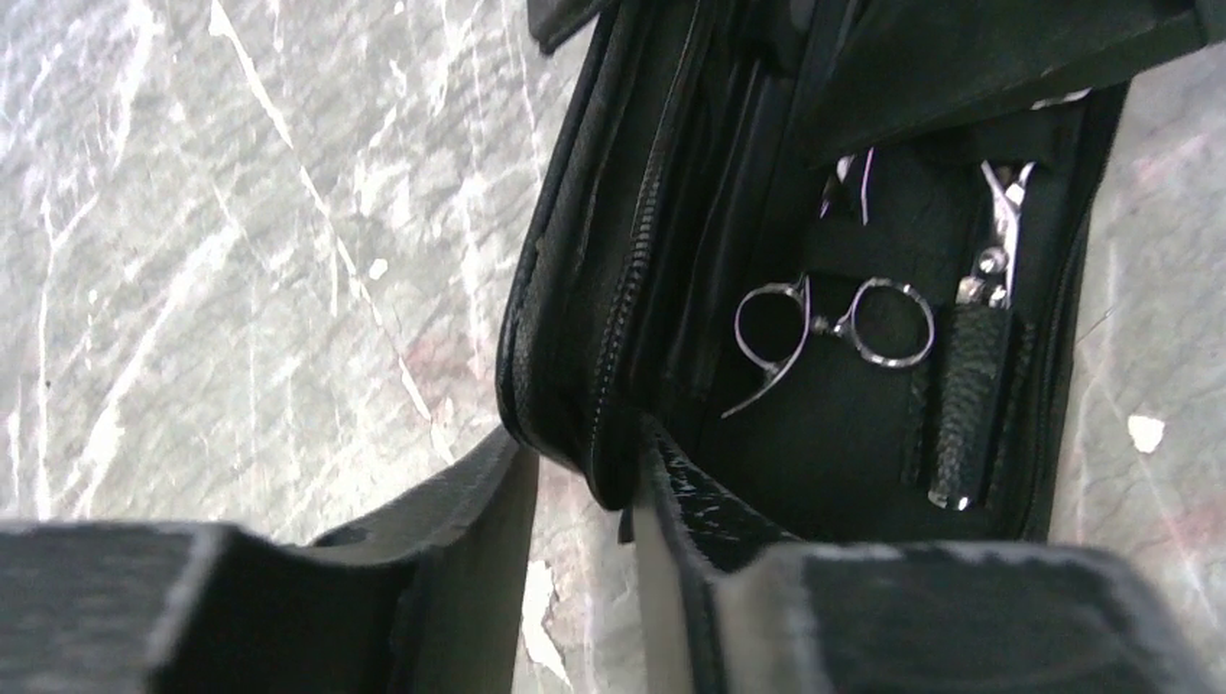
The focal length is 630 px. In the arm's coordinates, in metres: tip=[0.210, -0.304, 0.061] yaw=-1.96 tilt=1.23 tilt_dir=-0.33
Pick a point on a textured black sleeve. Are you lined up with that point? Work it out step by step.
Textured black sleeve: pixel (970, 407)
Spot straight below the gripper: (585, 424)
Error right in the picture ≈ 0.099 m
Error up in the picture ≈ 0.009 m
Picture right, in the arm's axes = (cos(yaw), sin(yaw)) = (cos(-1.96), sin(-1.96)) = (-0.379, -0.925)
Picture up, in the arm's axes = (-sin(yaw), cos(yaw)) = (0.925, -0.379)
Move = error right * picture right + error up * picture up = 0.099 * (-0.379, -0.925) + 0.009 * (0.925, -0.379) = (-0.029, -0.095) m
Target = tip + move = (0.210, -0.304) + (-0.029, -0.095) = (0.181, -0.399) m
Length of the move = sqrt((-0.029)^2 + (-0.095)^2) = 0.099 m
Lined up (within 0.02 m)? 0.099 >= 0.02, so no
